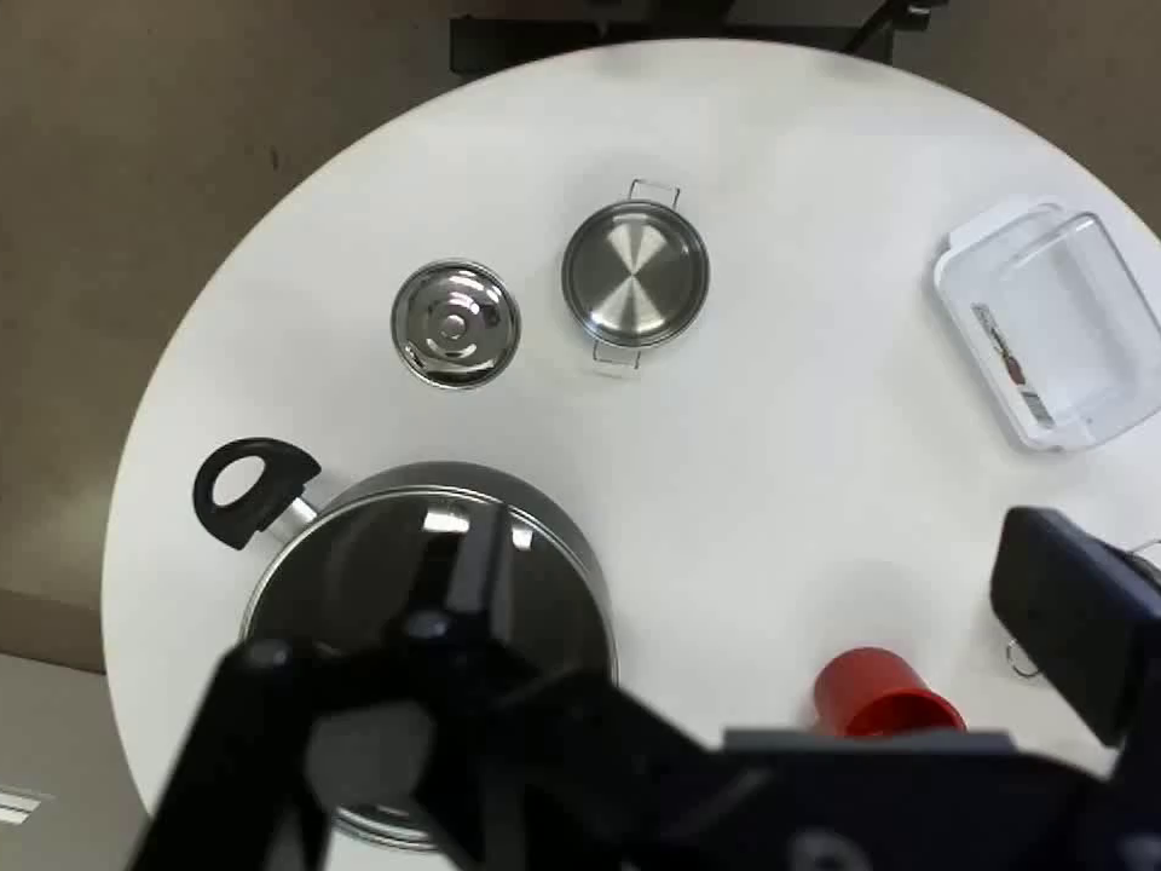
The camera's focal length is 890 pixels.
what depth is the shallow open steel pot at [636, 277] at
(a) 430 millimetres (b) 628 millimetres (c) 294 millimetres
b

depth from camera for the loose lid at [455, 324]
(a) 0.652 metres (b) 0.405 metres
a

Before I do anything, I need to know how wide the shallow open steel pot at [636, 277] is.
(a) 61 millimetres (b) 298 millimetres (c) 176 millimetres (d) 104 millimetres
d

